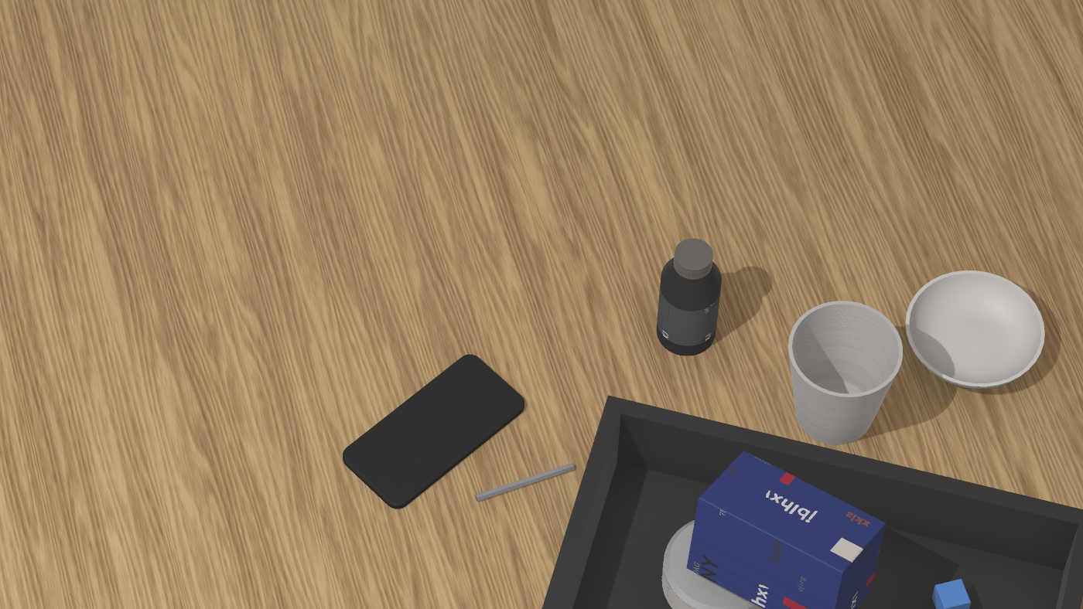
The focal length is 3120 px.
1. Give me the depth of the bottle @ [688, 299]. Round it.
roughly 2.4 meters
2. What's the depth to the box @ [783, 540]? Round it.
roughly 2.2 meters
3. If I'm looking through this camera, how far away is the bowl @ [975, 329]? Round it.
roughly 2.5 meters
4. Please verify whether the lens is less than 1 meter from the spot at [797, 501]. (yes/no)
no
